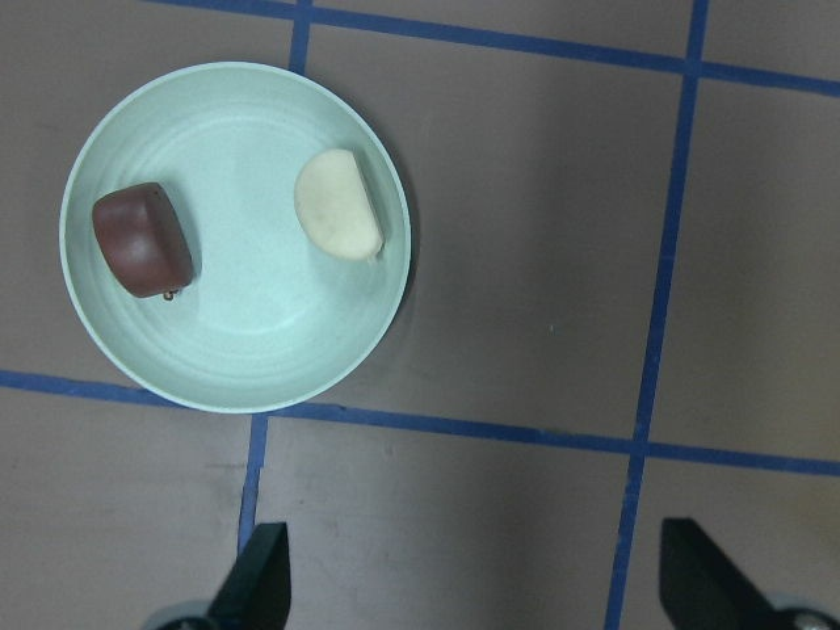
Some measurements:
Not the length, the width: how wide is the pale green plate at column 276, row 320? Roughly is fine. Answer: around 0.20 metres
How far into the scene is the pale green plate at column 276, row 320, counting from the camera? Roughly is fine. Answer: around 0.37 metres
